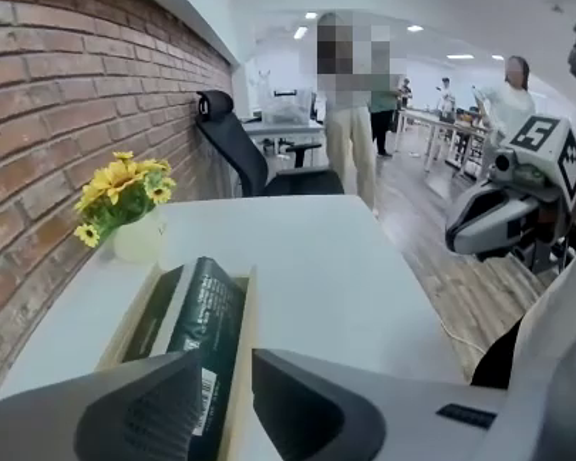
Camera distance of the spot at pixel [185, 207]? Report lengths in millimetres. 489
How far into the scene is the light wooden box holder at [239, 380], counting from the camera? Report lengths in millimetres. 122
Which is nearer to us in this shot, the spot at pixel [364, 121] or the white table at [336, 281]? white table at [336, 281]
I'd like the distance from the camera to the spot at pixel [249, 144]. Report lengths in millimetres. 1328
distance from camera to the spot at pixel [70, 121]? Report lengths in millimetres. 264
Tell me the distance from the viewpoint to the spot at pixel [224, 409]. Report lengths in millimetres. 104
Quick one: depth of the spot at pixel [219, 69]? Report lengths in millimetres. 1723
